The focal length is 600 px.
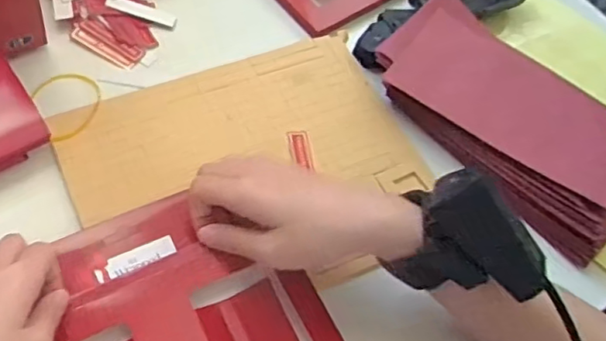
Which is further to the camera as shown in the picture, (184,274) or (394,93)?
(394,93)

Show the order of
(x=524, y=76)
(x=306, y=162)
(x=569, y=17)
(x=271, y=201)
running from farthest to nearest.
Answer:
(x=569, y=17) > (x=524, y=76) > (x=306, y=162) > (x=271, y=201)

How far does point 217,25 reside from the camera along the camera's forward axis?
1.656 ft

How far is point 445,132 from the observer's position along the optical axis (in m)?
0.480

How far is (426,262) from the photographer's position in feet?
1.160

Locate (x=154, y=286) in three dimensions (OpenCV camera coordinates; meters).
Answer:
(-0.095, 0.074, 0.372)

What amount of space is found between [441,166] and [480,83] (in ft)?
0.258

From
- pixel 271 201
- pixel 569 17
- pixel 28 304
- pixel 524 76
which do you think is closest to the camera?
pixel 28 304

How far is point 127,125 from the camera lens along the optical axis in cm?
43.3

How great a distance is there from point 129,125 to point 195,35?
0.109 meters

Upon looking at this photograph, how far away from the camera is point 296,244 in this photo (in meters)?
0.359

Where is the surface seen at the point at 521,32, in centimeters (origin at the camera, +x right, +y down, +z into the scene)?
(20.1, -13.1, 59.9)

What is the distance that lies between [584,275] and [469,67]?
17.5 cm

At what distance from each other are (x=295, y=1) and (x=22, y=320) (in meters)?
0.361

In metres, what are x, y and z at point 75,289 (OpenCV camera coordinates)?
(-0.144, 0.076, 0.364)

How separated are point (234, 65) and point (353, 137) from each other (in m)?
0.111

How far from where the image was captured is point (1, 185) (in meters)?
0.391

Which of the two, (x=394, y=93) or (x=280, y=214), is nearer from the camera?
(x=280, y=214)

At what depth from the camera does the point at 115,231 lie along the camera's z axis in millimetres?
387

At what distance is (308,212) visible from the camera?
1.165ft

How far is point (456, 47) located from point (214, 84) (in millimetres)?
201

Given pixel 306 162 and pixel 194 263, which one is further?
pixel 306 162

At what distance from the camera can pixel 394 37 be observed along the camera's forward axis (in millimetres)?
495
